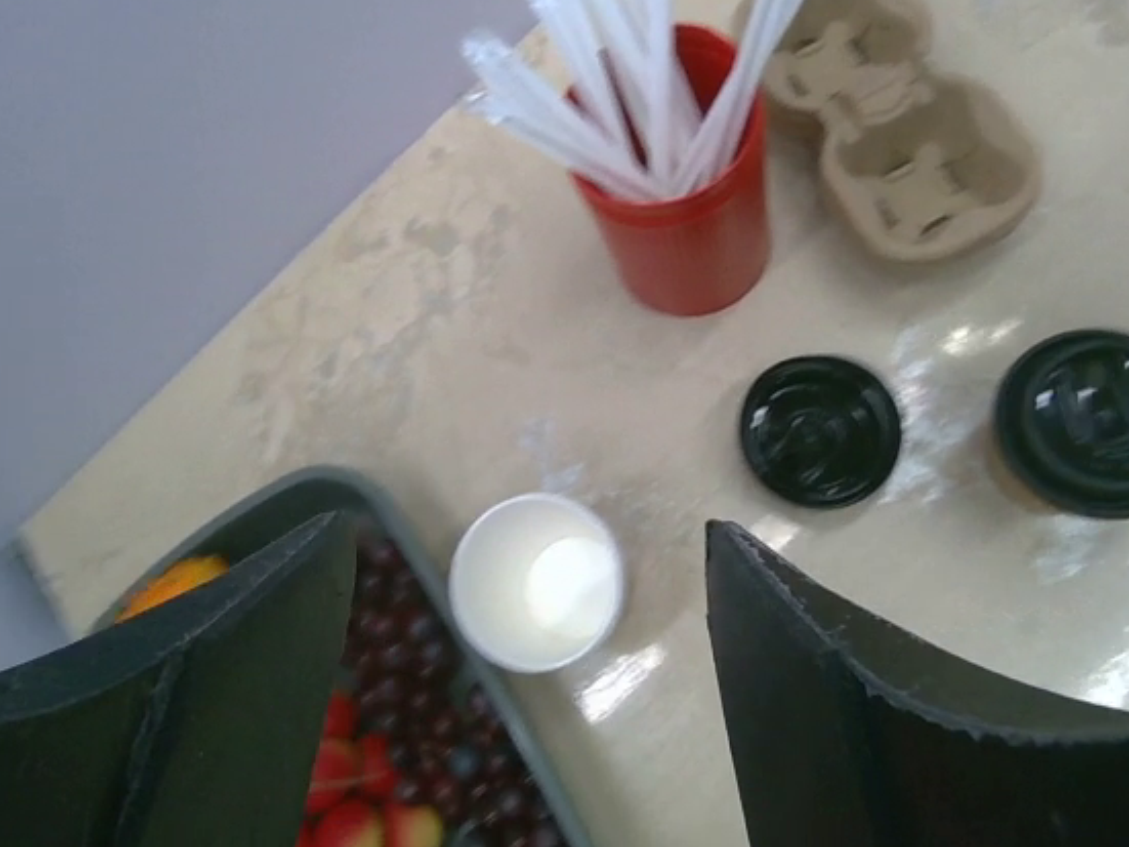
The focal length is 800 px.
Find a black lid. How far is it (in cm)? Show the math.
Location: (1101, 419)
Opposite edges: (1101, 331), (1101, 515)
Apparent size = 515 − 331 = 184 px
True size ≈ 8.4 cm
Distance from the camera = focal length × true size / apparent size = 800 × 8.4 / 184 = 36.5 cm
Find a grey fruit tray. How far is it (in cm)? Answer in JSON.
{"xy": [314, 491], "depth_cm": 51.1}
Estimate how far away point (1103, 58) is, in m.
0.505
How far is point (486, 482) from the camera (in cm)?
53.6
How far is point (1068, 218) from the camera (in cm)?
48.5
